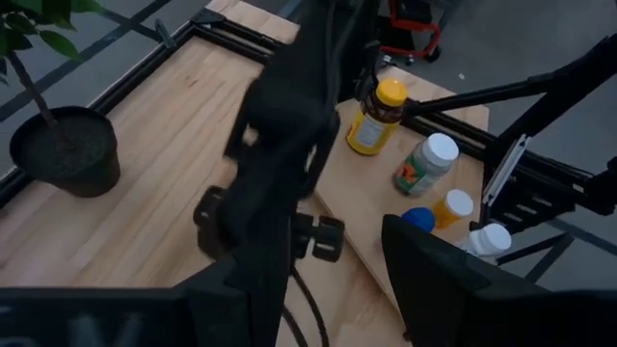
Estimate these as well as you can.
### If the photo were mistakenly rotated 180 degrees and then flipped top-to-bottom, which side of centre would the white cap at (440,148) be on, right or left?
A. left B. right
A. left

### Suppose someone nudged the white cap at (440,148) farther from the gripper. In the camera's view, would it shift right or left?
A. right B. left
A. right

